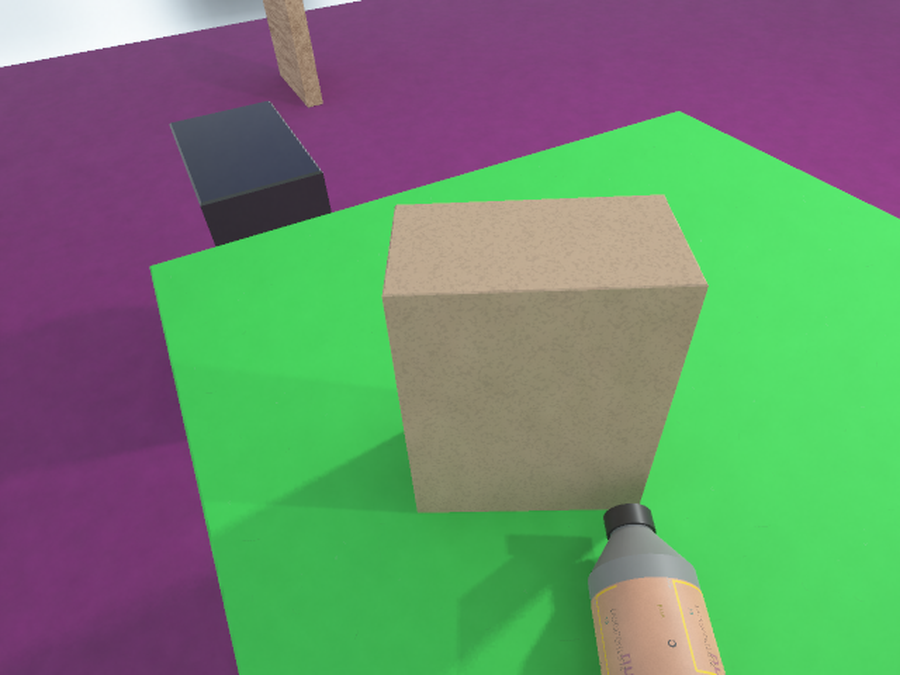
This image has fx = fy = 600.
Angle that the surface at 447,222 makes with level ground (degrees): 0
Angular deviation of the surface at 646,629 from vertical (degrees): 70
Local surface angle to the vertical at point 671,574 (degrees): 72
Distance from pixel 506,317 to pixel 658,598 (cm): 16.8
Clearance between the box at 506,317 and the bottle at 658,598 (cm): 2.2
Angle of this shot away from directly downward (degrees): 47
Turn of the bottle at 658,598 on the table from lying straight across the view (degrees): 89
